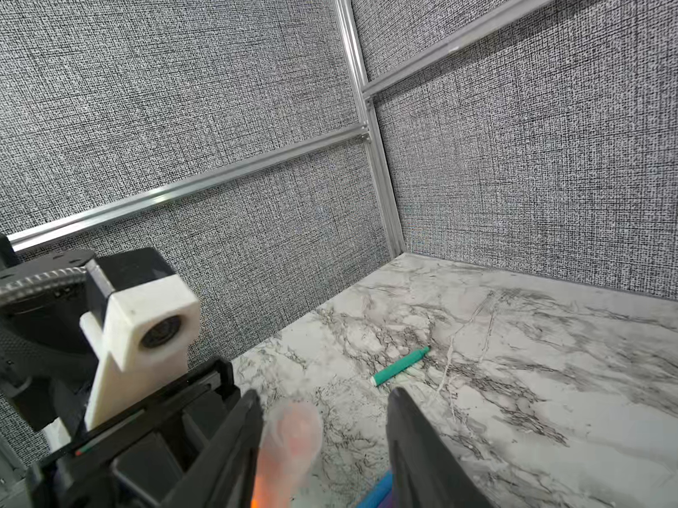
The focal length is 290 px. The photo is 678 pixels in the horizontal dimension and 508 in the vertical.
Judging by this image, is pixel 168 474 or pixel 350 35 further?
pixel 350 35

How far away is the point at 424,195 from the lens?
84.1 cm

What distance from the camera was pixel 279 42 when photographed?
2.300 feet

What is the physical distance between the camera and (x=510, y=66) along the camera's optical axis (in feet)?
1.793

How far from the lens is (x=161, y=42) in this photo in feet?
1.879

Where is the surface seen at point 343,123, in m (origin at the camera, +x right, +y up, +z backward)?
(0.010, 0.359, -0.830)

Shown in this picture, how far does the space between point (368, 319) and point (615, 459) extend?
1.342 ft

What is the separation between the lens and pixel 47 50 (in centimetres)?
48.3

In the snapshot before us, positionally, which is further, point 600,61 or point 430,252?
point 430,252

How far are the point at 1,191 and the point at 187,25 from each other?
467mm

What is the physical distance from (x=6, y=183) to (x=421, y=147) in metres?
0.890

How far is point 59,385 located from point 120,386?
0.369 feet

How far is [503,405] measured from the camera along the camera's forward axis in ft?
1.264

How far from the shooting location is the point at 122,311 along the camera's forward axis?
110 mm

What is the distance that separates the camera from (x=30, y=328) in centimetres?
16.0

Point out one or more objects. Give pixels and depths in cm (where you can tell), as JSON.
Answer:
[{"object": "blue pen", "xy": [373, 494]}, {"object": "green pen", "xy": [401, 365], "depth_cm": 48.5}]

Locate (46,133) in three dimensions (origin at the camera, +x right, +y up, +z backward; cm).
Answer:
(-54.2, 20.8, -49.8)

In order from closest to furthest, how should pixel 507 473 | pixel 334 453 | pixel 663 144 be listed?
pixel 507 473
pixel 334 453
pixel 663 144
